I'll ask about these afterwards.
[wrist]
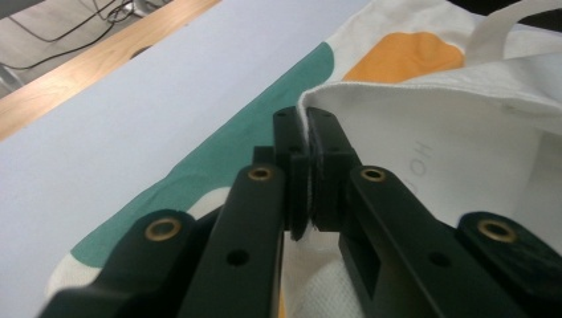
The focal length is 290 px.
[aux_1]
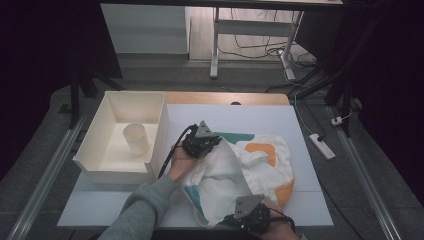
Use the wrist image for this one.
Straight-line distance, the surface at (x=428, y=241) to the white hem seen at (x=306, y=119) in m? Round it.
0.07 m
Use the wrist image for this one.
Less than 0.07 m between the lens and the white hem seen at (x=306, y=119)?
no
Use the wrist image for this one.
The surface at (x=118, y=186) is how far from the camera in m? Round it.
0.22 m
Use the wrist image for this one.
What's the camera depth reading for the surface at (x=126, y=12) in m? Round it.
1.68 m
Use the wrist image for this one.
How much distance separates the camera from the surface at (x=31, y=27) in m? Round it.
1.60 m
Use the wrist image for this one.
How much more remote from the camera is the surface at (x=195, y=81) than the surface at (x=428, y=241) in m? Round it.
0.23 m
